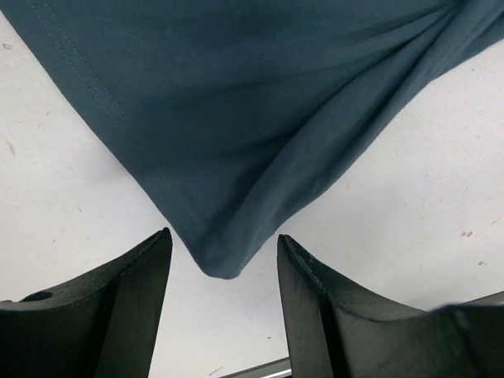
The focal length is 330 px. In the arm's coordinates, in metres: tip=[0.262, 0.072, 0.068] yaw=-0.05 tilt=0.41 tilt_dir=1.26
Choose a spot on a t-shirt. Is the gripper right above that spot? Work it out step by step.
T-shirt: pixel (234, 107)
Where the gripper would land: (217, 185)
Error right in the picture ≈ 0.010 m
Error up in the picture ≈ 0.048 m
Picture right, in the arm's axes = (cos(yaw), sin(yaw)) = (cos(-0.05), sin(-0.05)) = (0.999, -0.050)
Picture up, in the arm's axes = (-sin(yaw), cos(yaw)) = (0.050, 0.999)
Move = error right × picture right + error up × picture up = 0.010 × (0.999, -0.050) + 0.048 × (0.050, 0.999) = (0.012, 0.047) m
Goal = tip + move = (0.262, 0.072) + (0.012, 0.047) = (0.274, 0.119) m
Distance to move = √(0.012² + 0.047²) = 0.049 m
Lined up (within 0.02 m)? 0.049 ≥ 0.02, so no
